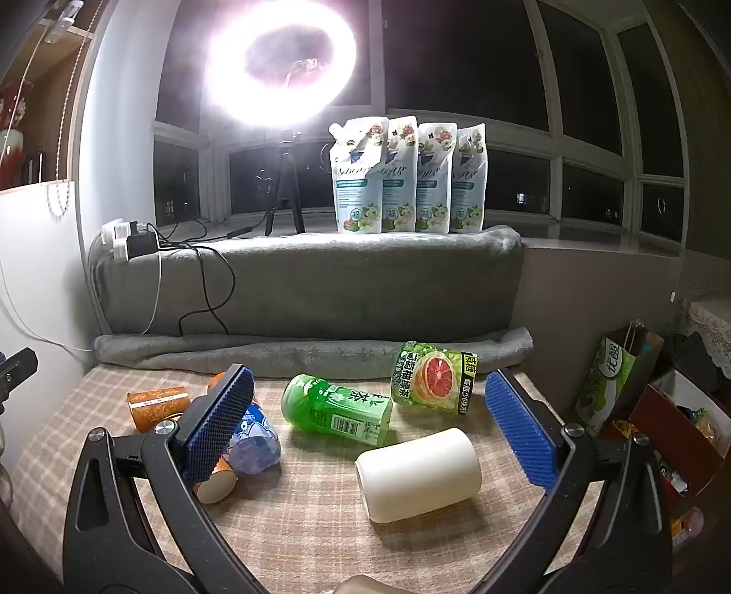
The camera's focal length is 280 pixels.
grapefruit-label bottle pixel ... column 432, row 376
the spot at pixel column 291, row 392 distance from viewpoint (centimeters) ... 28.9
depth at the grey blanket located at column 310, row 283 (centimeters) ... 40.9
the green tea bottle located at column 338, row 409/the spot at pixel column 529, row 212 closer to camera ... green tea bottle located at column 338, row 409
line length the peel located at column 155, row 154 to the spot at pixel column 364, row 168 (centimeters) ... peel not visible
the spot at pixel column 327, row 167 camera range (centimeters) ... 110.5
